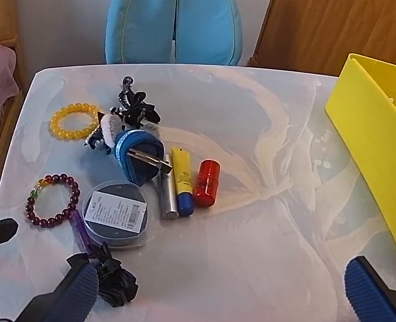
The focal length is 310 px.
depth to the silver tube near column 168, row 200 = 13 in
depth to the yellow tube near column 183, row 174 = 14 in
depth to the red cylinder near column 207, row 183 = 14 in
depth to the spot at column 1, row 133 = 37 in
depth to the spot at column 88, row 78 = 19 in
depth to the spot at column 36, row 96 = 18 in
